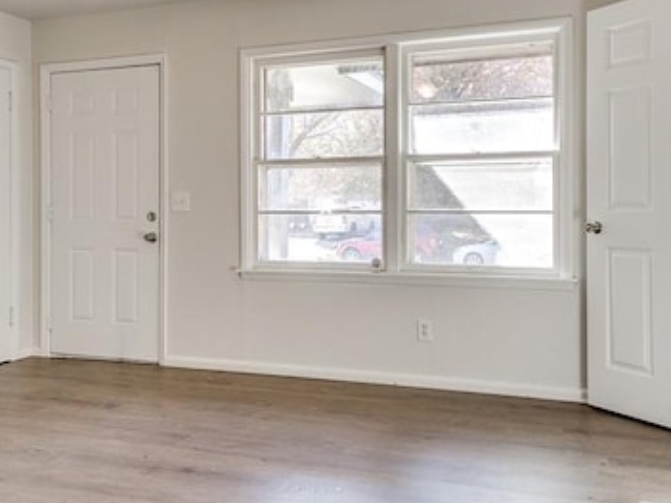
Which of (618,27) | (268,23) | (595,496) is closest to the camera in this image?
(595,496)

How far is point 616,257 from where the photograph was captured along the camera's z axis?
328 cm

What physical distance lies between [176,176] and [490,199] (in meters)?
2.02

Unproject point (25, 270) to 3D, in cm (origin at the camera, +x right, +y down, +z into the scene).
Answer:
(-220, 12, 470)

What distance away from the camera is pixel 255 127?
413 centimetres

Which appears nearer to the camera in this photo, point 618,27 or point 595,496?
point 595,496

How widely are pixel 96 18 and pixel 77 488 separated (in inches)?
126

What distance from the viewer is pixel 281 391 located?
384cm

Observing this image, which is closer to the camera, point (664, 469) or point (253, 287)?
point (664, 469)

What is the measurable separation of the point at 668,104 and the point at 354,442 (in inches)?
82.3

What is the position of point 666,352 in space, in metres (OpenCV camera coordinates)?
(1.52, 0.45, 3.10)

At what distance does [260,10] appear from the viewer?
13.2ft

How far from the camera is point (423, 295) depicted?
3812 mm

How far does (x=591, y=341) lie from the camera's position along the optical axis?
3462 millimetres

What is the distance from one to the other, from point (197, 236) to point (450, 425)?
2.00 m

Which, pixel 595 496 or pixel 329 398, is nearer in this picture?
pixel 595 496

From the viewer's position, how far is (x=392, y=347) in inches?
154

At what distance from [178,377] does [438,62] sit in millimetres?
2468

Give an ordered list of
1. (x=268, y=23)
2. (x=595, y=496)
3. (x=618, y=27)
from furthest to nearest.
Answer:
(x=268, y=23) > (x=618, y=27) > (x=595, y=496)

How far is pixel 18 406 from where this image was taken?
11.9ft

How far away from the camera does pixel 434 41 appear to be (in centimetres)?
366

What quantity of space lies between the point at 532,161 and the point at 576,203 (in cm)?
32

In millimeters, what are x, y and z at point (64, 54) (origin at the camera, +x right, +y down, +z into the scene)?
(-1930, -1402, 4539)
